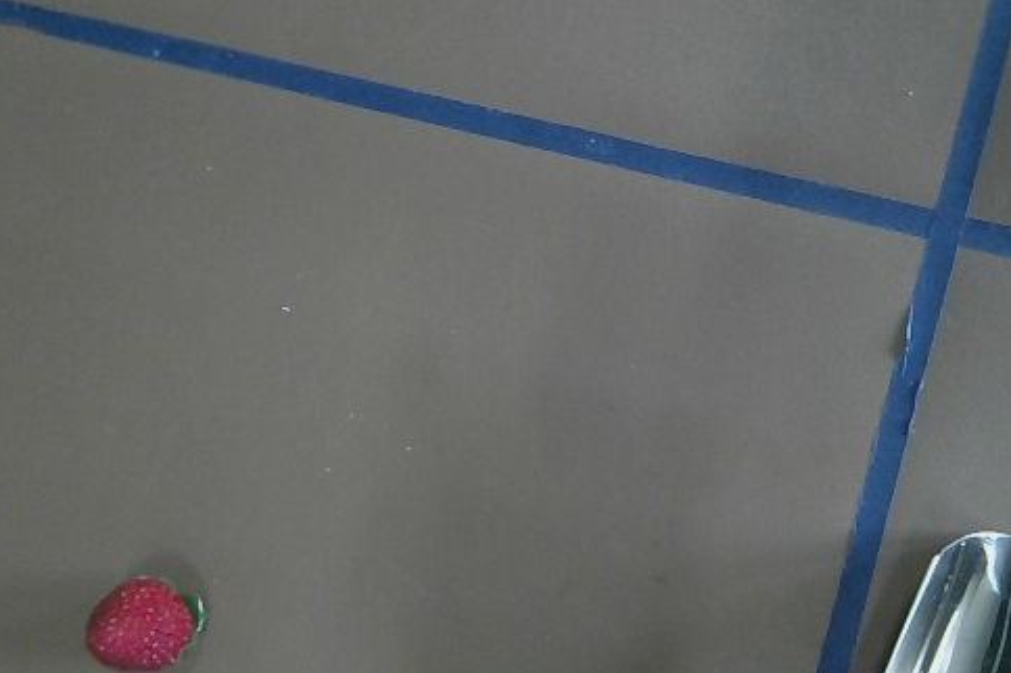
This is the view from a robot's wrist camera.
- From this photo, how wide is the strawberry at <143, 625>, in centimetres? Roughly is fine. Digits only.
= 3
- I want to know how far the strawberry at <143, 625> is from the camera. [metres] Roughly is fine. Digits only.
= 0.32
